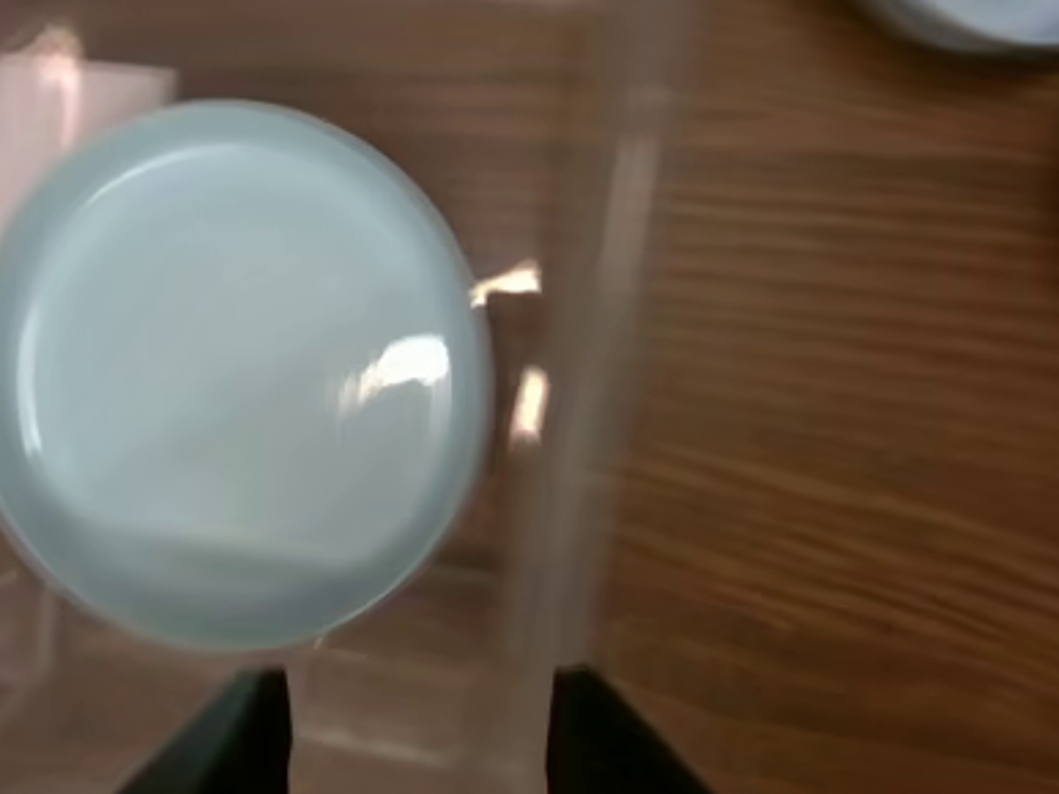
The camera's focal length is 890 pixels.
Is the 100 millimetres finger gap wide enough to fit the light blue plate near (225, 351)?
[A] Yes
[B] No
[B] No
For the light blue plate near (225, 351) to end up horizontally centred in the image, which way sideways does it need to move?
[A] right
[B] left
[A] right
